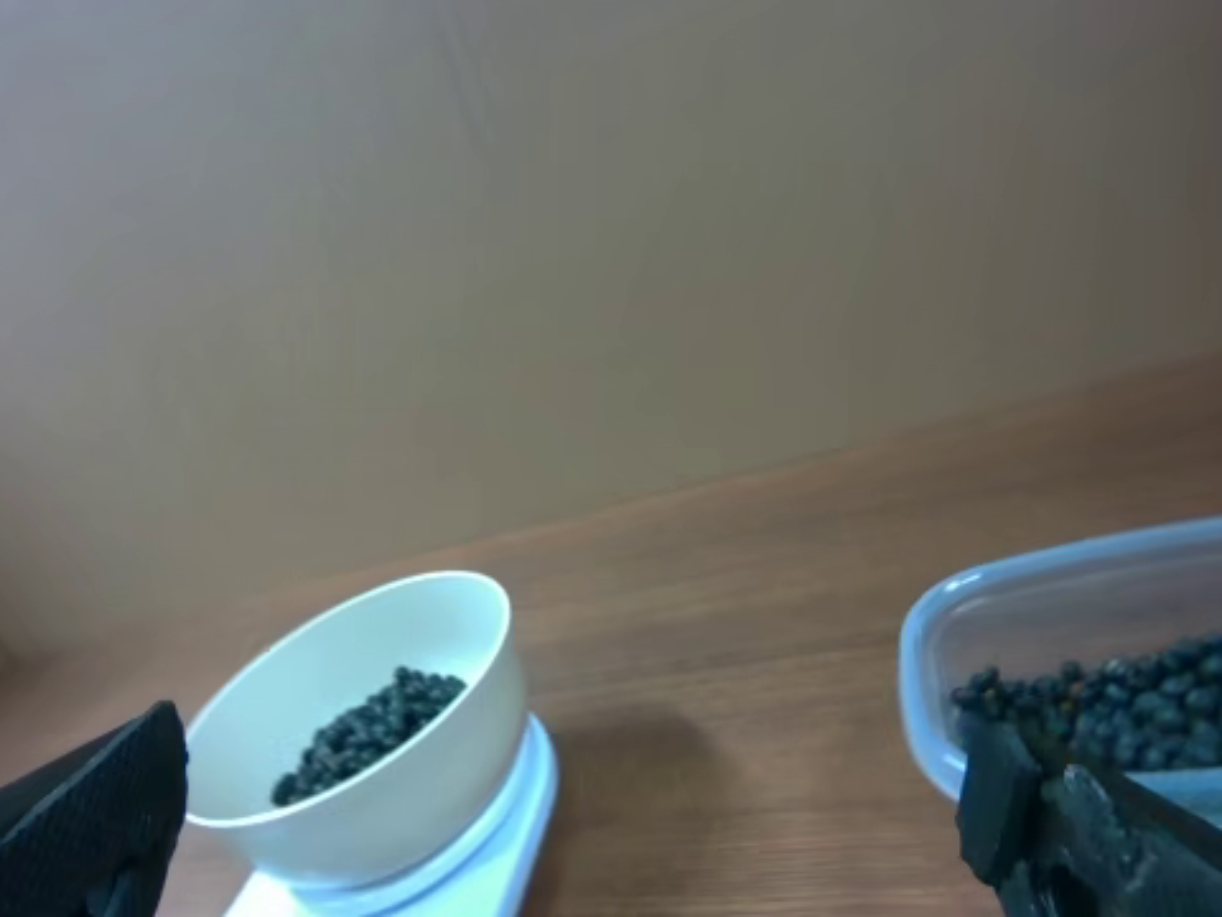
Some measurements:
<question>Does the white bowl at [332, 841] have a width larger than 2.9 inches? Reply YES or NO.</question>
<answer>YES</answer>
